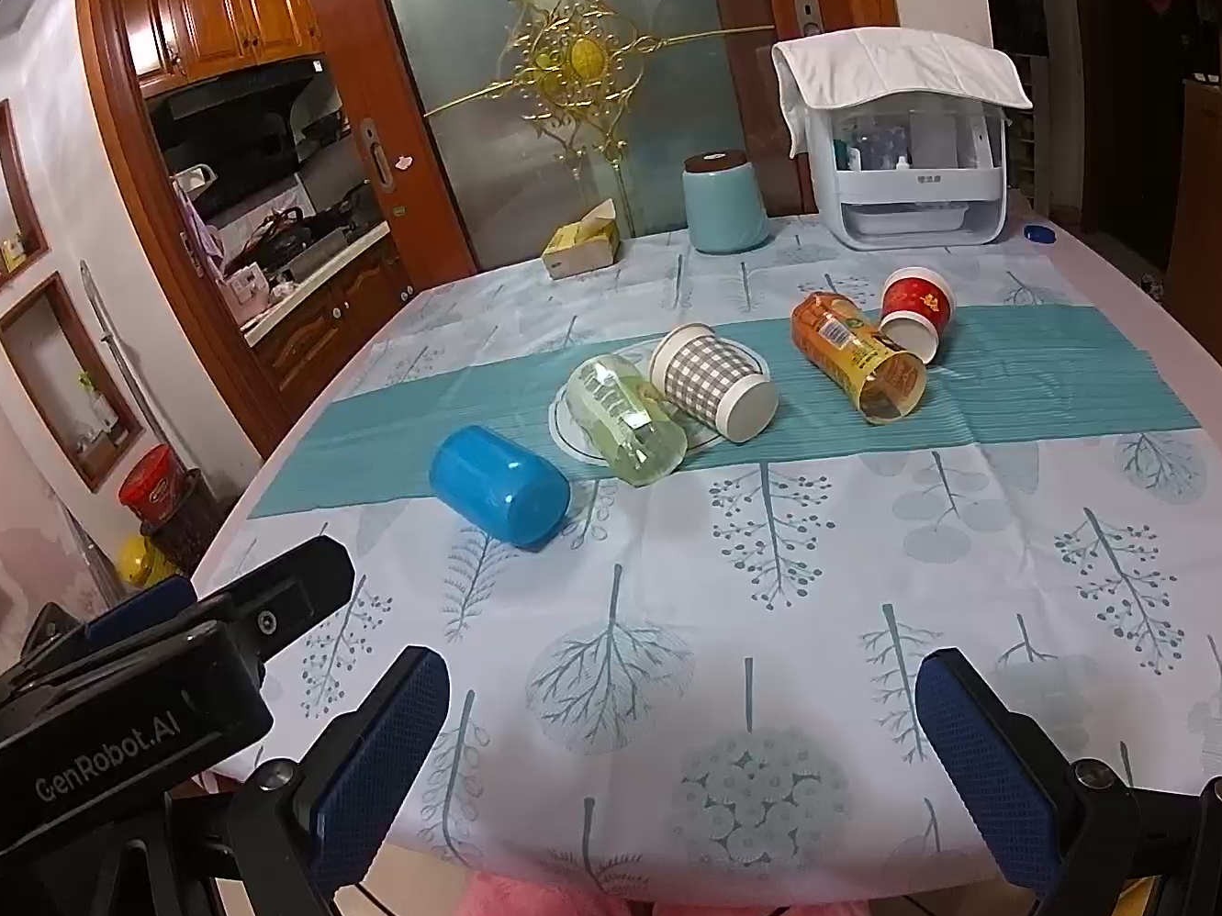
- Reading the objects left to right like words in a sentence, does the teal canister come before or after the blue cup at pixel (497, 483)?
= after
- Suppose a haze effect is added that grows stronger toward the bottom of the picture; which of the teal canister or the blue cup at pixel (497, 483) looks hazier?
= the blue cup
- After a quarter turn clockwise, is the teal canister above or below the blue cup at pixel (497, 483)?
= below
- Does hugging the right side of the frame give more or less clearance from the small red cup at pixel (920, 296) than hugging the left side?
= less
